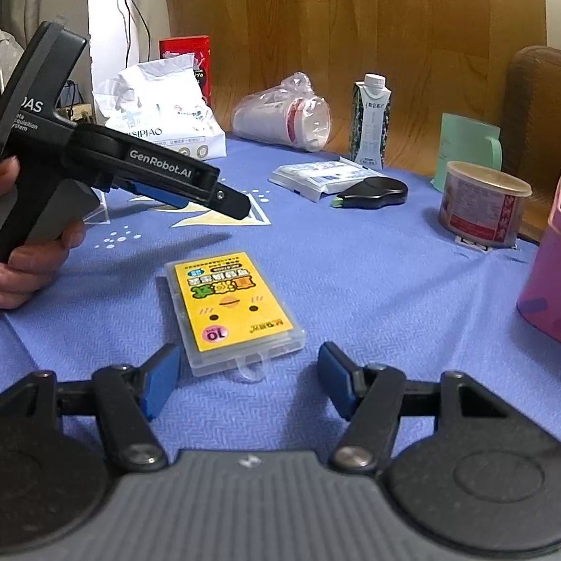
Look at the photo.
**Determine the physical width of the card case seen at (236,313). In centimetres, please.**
5.2 cm

